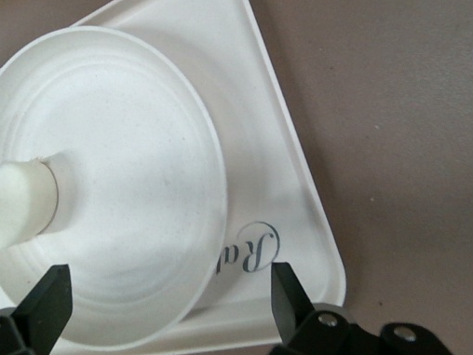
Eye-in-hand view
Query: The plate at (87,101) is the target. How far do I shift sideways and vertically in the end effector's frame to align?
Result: Left 6.3 cm; up 7.6 cm.
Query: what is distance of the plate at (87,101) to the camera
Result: 25.0 cm.
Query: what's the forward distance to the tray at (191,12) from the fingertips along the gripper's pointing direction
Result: 6.9 cm.
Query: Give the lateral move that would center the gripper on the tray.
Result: Right 0.9 cm.
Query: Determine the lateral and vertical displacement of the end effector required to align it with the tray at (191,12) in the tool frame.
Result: Right 0.9 cm; up 13.0 cm.
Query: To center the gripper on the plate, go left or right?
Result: Left.
